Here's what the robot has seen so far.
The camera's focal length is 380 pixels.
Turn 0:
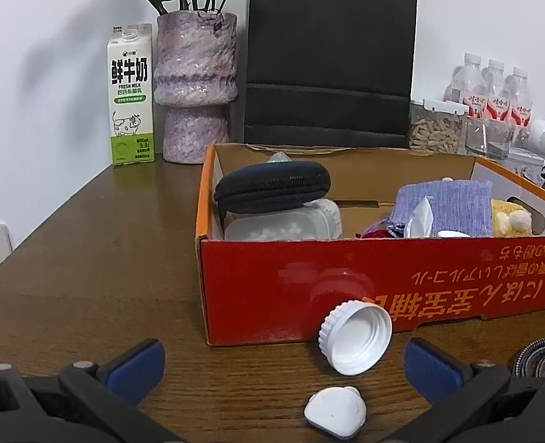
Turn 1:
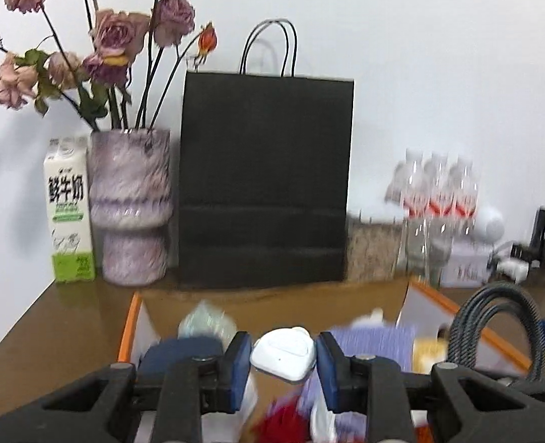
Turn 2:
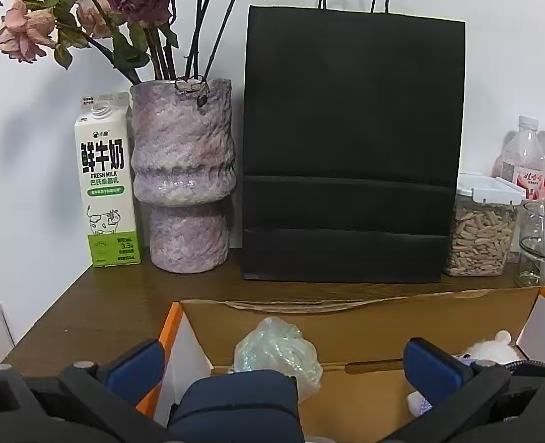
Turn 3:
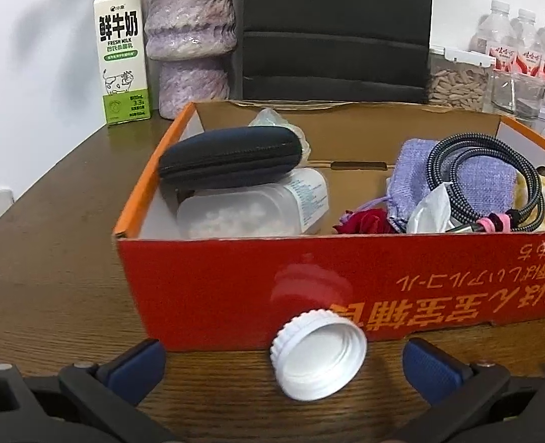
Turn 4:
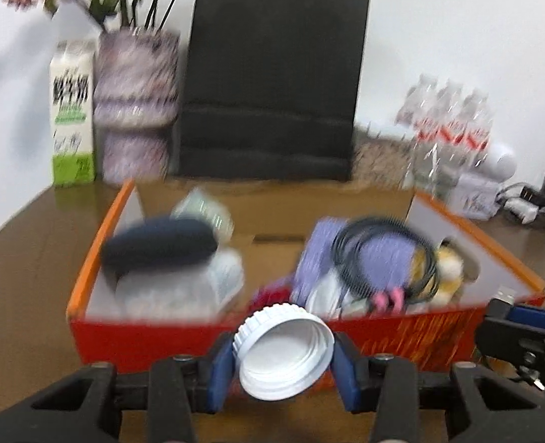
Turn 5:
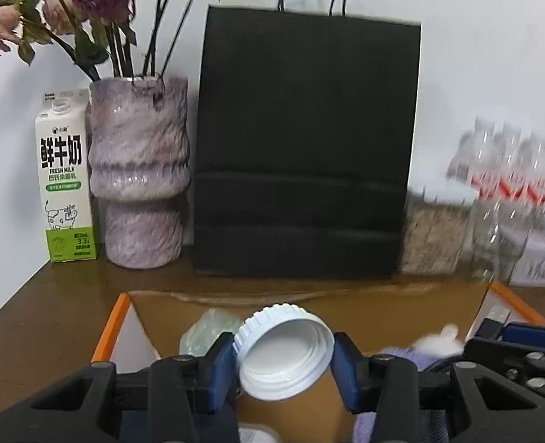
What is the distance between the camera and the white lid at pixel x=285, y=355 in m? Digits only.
0.144
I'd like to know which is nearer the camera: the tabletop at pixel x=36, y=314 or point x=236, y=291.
tabletop at pixel x=36, y=314
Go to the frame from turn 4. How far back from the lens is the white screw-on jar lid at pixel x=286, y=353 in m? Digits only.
0.143
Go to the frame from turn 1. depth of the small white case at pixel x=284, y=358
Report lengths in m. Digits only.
0.140
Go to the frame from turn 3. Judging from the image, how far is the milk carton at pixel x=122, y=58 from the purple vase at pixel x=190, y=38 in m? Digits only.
0.119
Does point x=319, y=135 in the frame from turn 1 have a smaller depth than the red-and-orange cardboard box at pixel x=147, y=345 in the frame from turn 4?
Nope.
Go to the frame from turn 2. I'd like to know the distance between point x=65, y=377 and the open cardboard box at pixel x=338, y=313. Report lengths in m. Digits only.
0.226
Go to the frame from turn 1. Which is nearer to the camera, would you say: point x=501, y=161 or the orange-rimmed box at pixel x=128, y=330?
orange-rimmed box at pixel x=128, y=330
